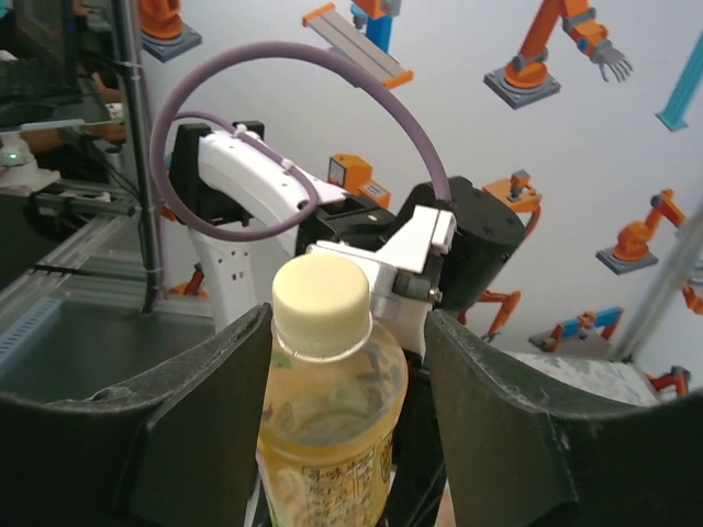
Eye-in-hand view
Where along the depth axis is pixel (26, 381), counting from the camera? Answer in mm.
691

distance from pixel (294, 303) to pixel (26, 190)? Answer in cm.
136.7

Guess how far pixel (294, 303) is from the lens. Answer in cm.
11.9

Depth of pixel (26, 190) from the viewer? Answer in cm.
115.6

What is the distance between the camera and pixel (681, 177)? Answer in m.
0.764

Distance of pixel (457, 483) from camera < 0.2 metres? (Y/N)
Y

